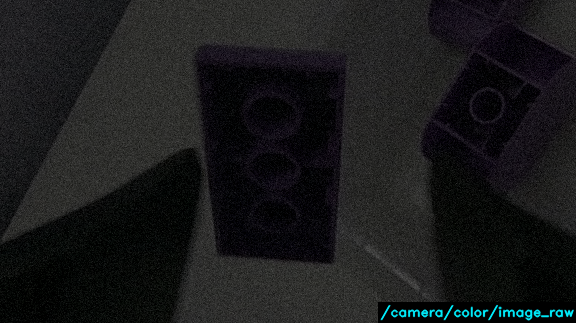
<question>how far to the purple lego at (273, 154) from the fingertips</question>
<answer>2.1 cm</answer>
